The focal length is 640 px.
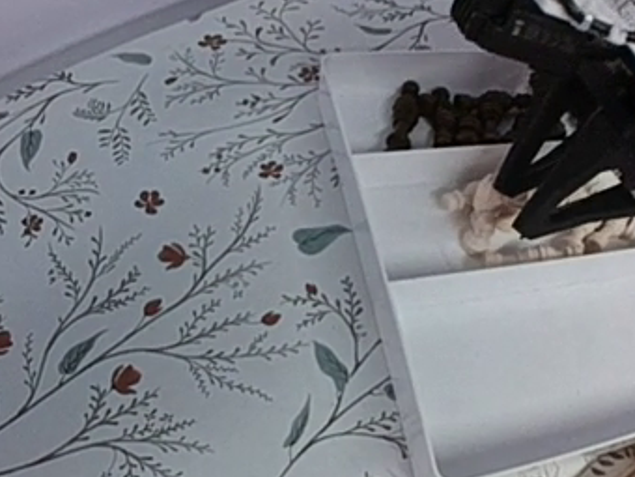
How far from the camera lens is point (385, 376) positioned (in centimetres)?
31.4

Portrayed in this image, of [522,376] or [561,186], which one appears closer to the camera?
[561,186]

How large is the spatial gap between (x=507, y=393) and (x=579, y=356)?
0.052 m

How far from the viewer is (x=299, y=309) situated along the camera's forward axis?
0.330m

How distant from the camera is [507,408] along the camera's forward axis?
309 mm

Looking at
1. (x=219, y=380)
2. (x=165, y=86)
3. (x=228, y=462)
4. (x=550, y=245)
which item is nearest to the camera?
(x=228, y=462)

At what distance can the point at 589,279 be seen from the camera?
0.353 meters

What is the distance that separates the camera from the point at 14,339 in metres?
0.304

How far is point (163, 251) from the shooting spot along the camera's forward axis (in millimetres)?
342

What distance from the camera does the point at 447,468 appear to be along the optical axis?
0.948 ft

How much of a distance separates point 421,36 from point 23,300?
33.6 cm

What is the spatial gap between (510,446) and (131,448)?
18.6 centimetres

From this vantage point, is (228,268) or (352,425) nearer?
(352,425)

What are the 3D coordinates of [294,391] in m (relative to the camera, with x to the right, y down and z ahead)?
(-0.011, 0.075, 0.305)

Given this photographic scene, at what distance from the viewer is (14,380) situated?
29.2 cm

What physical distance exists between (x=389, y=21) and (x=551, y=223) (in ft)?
0.778

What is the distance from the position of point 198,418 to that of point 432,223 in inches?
6.78

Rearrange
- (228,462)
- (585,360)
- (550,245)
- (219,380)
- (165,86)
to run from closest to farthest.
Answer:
1. (228,462)
2. (219,380)
3. (585,360)
4. (550,245)
5. (165,86)

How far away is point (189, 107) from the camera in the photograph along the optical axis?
40.1 centimetres

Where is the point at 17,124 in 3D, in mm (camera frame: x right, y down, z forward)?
(-196, -77, 383)

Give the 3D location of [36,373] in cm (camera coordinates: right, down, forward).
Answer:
(-14.2, 6.7, 29.5)

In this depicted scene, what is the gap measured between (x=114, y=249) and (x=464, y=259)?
0.196 meters

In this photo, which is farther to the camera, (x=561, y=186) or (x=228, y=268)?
(x=228, y=268)
